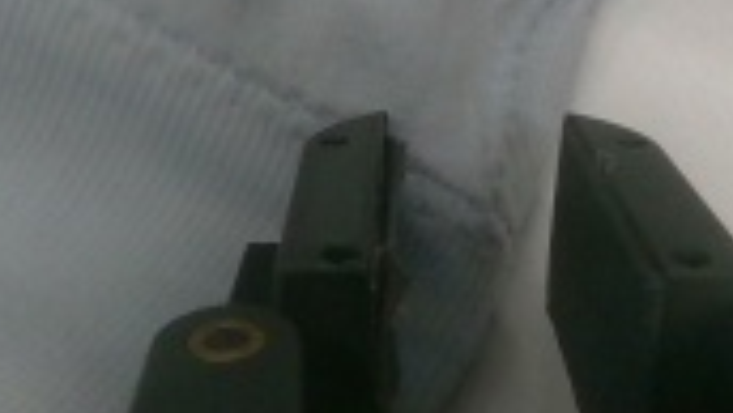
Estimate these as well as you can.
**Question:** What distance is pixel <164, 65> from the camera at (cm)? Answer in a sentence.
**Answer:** The z-distance from the camera to pixel <164, 65> is 11.2 cm.

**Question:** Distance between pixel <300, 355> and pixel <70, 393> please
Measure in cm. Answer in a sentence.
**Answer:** A string stretched from pixel <300, 355> to pixel <70, 393> would measure 4.3 cm.

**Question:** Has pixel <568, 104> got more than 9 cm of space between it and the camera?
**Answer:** yes

